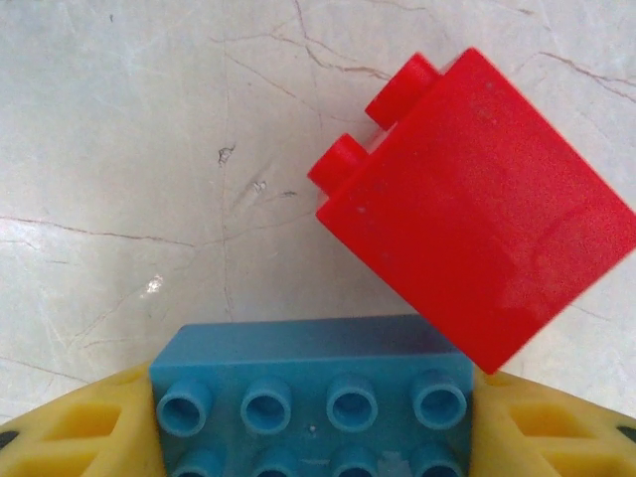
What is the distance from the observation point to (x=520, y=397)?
7.2cm

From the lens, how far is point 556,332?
0.09 m

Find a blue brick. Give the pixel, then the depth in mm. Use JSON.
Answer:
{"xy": [308, 358], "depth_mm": 74}

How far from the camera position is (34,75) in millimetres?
84

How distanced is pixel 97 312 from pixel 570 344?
116mm

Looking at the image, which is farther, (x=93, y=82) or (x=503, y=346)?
(x=93, y=82)

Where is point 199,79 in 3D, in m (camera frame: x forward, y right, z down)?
(0.083, -0.024, -0.034)

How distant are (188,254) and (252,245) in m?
0.01

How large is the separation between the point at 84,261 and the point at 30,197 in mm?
19

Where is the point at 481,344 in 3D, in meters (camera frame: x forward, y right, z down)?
(0.060, 0.026, 0.016)

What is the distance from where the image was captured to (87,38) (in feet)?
0.27

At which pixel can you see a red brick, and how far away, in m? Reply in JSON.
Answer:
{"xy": [487, 209], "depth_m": 0.055}

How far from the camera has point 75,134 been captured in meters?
0.09

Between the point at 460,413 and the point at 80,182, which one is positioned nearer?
the point at 460,413

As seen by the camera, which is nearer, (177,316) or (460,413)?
(460,413)

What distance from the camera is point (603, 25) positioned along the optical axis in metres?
0.08

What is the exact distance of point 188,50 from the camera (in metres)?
0.08

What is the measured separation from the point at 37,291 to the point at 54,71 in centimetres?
5.2

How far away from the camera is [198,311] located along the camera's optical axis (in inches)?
3.71
